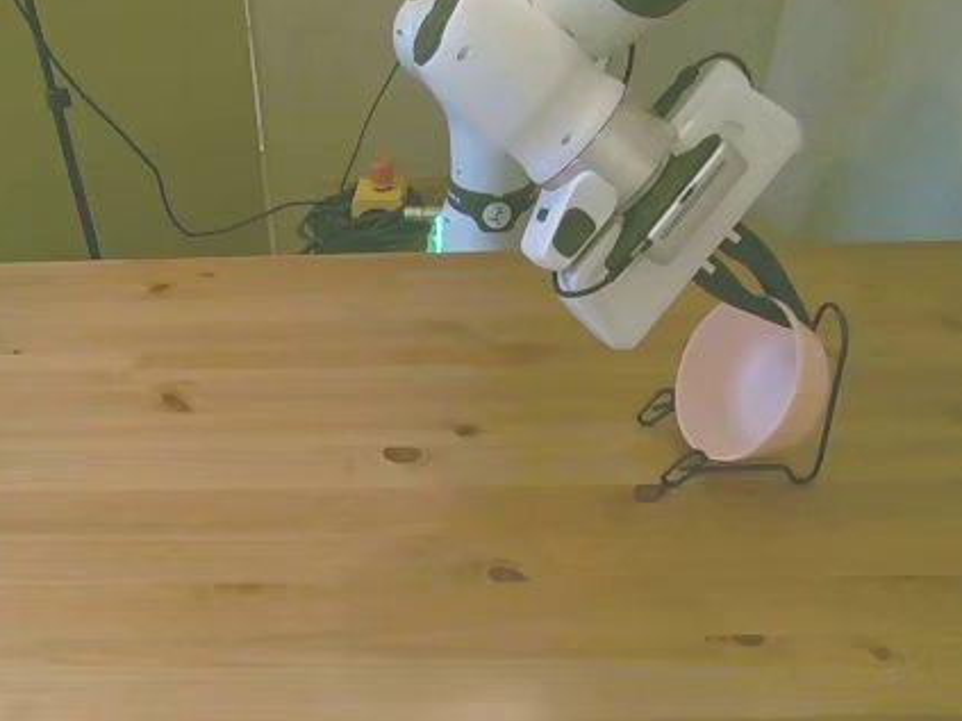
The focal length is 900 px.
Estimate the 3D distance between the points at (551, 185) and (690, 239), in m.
0.105
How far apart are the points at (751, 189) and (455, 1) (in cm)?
24.0
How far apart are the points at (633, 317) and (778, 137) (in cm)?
15.4
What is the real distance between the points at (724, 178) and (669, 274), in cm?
7.3
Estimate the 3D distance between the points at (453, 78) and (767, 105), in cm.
21.6
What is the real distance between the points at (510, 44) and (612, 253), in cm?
15.8
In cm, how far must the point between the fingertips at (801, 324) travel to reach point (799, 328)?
1.3
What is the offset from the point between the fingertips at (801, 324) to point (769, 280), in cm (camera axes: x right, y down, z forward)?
-3.2, -3.0, -1.9
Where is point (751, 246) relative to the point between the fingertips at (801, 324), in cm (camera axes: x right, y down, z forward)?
-4.7, -5.4, -2.4
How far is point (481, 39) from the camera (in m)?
0.562
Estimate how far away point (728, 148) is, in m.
0.608
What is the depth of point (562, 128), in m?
0.577
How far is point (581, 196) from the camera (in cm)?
58.8
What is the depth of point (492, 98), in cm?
57.3
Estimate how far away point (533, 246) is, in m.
0.630
